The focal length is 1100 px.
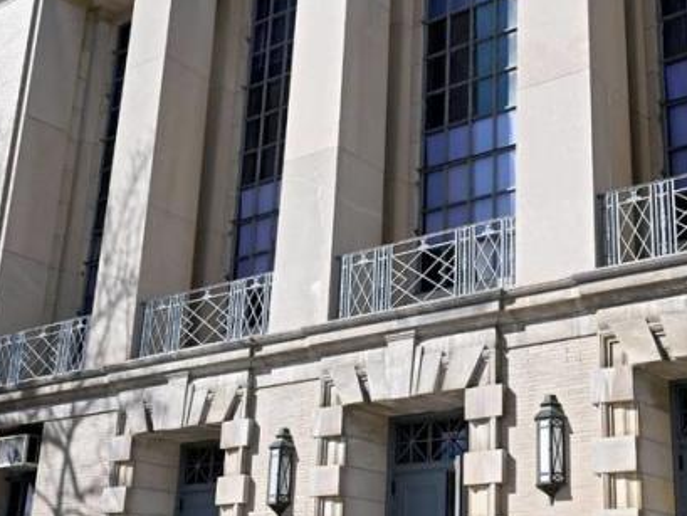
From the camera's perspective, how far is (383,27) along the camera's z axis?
57.4 ft

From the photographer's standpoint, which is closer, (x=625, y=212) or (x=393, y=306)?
(x=625, y=212)

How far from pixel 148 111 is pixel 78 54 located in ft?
16.2

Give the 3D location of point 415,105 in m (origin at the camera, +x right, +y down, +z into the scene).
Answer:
(1.17, -2.45, 17.62)

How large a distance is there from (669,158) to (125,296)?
9325mm

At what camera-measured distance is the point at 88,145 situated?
23.4 m

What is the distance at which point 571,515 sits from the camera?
472 inches

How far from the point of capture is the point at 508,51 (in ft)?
54.6

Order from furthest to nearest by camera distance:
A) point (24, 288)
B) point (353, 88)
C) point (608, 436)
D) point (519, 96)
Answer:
point (24, 288) → point (353, 88) → point (519, 96) → point (608, 436)

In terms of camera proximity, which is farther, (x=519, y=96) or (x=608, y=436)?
(x=519, y=96)

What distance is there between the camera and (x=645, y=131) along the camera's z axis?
46.8 ft

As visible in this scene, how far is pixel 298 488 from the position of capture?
49.2ft

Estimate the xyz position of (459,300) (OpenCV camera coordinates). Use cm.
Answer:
(145, 52, 1366)

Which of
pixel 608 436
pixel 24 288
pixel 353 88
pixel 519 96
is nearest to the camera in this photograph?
pixel 608 436

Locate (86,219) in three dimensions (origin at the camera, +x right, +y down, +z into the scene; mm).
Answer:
(-5081, -771, 22768)

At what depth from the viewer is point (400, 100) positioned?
57.9 feet

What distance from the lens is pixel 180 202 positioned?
1958 cm

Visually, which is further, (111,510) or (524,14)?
(111,510)

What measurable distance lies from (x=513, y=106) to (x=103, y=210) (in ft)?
32.7

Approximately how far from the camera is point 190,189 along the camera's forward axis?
1978cm

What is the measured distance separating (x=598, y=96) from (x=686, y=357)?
12.1 feet

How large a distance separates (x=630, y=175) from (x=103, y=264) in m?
9.61

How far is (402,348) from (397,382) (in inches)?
17.2
